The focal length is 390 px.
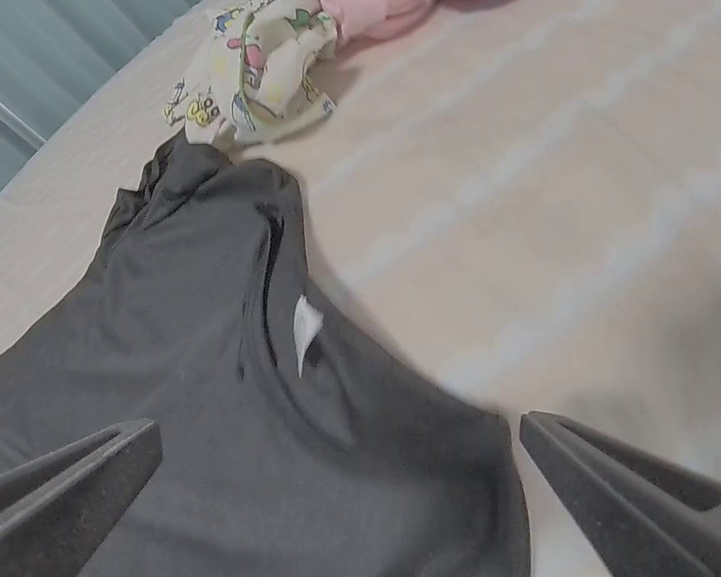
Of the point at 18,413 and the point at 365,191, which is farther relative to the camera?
the point at 18,413

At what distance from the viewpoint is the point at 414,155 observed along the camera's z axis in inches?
8.98

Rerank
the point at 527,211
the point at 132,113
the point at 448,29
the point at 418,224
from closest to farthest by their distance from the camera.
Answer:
the point at 527,211 → the point at 418,224 → the point at 448,29 → the point at 132,113

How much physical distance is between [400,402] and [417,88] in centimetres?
21.2

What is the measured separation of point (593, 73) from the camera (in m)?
0.193

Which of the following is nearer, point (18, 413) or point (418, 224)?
point (418, 224)

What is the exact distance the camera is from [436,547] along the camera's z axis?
0.130 metres

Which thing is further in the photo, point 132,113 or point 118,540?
point 132,113

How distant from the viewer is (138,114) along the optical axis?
0.562 meters

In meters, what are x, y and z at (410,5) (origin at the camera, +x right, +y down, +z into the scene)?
(0.047, -0.236, 0.282)

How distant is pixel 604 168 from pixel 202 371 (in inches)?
9.46

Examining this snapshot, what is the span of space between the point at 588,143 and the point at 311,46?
0.665ft

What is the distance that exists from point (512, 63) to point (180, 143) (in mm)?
279

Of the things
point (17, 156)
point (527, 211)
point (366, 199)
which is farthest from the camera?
point (17, 156)

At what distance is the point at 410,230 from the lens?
205 millimetres

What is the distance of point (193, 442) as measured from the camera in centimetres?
20.2

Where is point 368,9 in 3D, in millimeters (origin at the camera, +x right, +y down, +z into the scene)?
(10, -224, 272)

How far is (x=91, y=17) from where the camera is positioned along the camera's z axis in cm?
102.8

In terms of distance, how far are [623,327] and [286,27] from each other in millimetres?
299

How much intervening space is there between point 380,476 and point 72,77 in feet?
5.717

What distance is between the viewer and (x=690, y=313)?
12.7 cm

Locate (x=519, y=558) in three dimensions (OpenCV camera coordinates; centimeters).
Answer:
(5.4, 9.2, 11.9)

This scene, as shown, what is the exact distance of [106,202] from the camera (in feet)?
1.416
